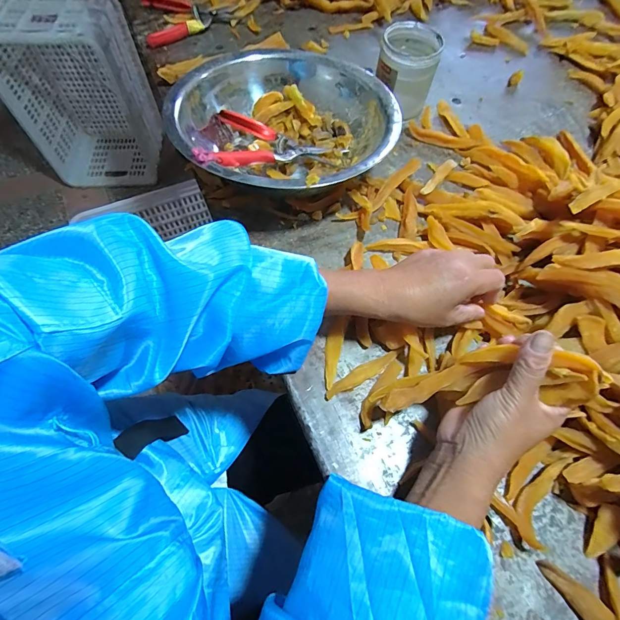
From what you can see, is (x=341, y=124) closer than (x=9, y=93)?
Yes

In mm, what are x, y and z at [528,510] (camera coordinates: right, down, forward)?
(189, 173, 313)

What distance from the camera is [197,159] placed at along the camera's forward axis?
379 millimetres

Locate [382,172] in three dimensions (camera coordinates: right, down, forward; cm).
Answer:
(10.1, -19.3, 50.7)

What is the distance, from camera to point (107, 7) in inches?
44.00

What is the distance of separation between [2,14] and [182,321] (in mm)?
1365

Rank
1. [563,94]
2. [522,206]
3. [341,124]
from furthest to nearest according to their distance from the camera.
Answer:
[563,94] > [341,124] > [522,206]

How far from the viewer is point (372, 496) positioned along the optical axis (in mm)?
277

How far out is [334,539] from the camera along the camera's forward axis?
0.276 m

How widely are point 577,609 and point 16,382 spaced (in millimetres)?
420

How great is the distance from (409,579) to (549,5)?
99.3 cm

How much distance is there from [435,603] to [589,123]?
2.240 feet

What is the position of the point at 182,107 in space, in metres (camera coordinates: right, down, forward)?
(-0.156, -0.248, 0.444)

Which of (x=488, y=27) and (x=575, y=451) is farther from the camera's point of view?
(x=488, y=27)

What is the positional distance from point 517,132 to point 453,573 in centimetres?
59.3

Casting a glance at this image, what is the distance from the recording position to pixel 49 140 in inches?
52.04

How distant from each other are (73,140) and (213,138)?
4.283ft

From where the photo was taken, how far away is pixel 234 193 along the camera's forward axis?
46.1 centimetres

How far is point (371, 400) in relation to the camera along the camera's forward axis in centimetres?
34.9

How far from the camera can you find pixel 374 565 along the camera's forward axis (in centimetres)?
24.8

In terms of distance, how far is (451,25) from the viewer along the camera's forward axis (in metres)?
0.677

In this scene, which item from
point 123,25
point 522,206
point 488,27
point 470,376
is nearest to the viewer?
point 470,376

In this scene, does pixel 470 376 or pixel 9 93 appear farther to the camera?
pixel 9 93
